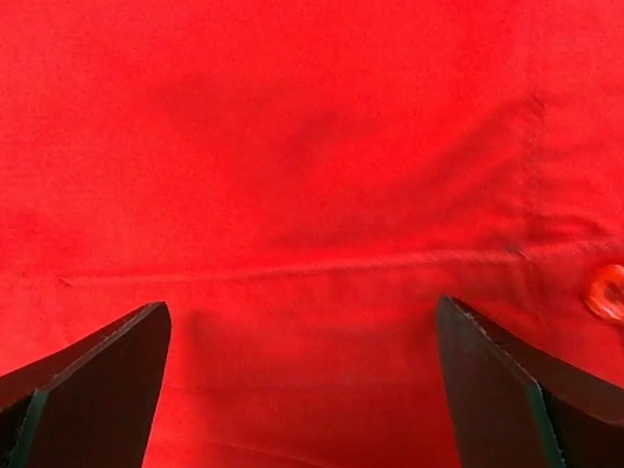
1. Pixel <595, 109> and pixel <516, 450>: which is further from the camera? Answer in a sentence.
Comparing pixel <595, 109> with pixel <516, 450>, the object at greater depth is pixel <595, 109>.
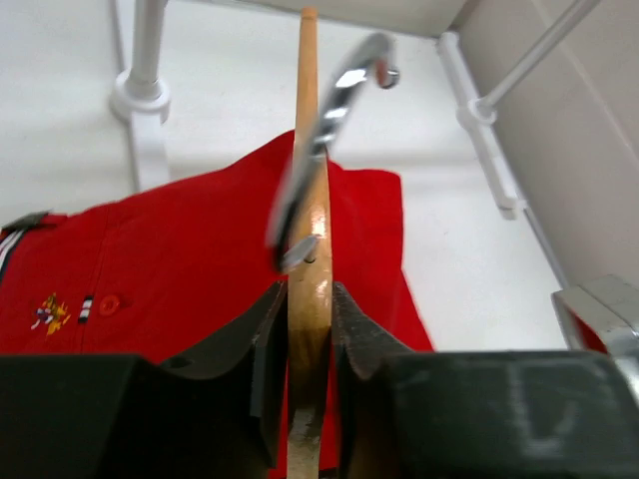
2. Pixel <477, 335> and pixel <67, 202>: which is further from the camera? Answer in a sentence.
Comparing pixel <477, 335> with pixel <67, 202>, the object at greater depth is pixel <477, 335>.
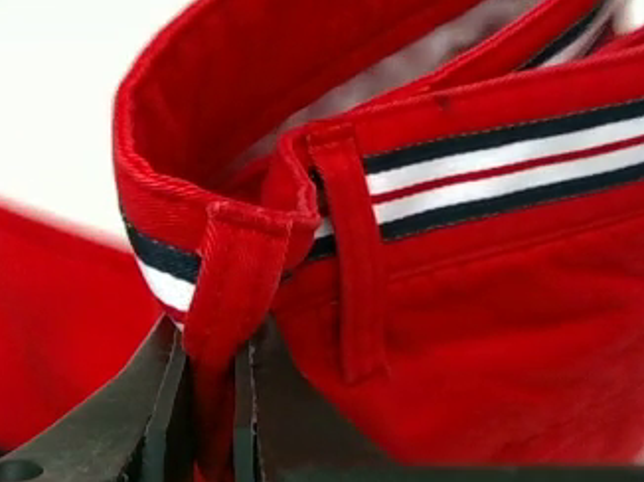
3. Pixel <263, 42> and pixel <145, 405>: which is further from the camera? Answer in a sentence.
Comparing pixel <263, 42> with pixel <145, 405>, the object at greater depth is pixel <263, 42>.
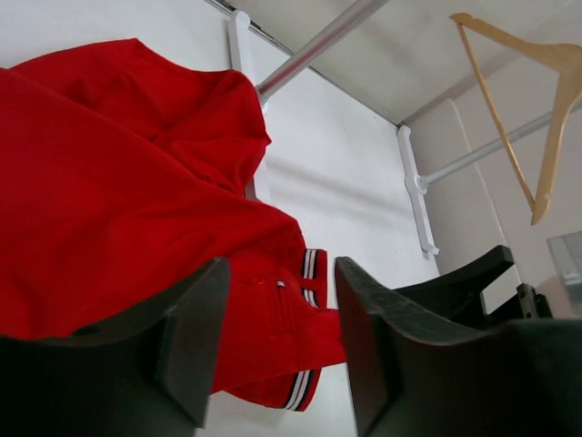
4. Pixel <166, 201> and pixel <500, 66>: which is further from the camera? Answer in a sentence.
Comparing pixel <166, 201> with pixel <500, 66>, the object at greater depth is pixel <500, 66>.
